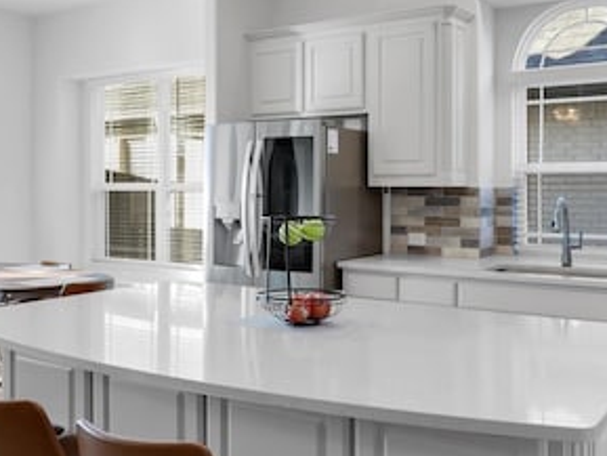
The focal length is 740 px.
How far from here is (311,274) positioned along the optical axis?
4117mm

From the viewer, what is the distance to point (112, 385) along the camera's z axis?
226cm

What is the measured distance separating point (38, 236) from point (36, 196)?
367 millimetres

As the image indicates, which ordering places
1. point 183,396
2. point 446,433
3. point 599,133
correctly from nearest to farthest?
point 446,433
point 183,396
point 599,133

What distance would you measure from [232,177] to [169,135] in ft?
6.56

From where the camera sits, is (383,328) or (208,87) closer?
(383,328)

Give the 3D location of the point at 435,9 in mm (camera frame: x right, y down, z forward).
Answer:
(734, -1208, 4016)

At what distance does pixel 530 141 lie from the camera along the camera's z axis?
171 inches

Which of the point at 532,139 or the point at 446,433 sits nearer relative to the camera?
the point at 446,433

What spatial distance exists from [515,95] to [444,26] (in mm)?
661

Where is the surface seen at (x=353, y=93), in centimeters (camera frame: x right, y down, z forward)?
(30, -80, 437)

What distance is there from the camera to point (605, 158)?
407cm

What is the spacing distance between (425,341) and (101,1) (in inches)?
203

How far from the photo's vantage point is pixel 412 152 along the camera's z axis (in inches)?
165

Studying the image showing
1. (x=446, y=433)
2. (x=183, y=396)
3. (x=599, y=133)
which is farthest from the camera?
(x=599, y=133)

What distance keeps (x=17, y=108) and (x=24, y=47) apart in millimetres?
561

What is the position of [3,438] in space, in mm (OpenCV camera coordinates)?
(-706, 493, 1822)

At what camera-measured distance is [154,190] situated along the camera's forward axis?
6.34 metres

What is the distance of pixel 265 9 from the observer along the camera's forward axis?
4.95m

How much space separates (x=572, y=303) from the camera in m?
3.37

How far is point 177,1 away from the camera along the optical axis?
19.1ft

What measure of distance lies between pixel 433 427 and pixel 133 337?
3.39 feet

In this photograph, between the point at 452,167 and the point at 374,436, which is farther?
the point at 452,167
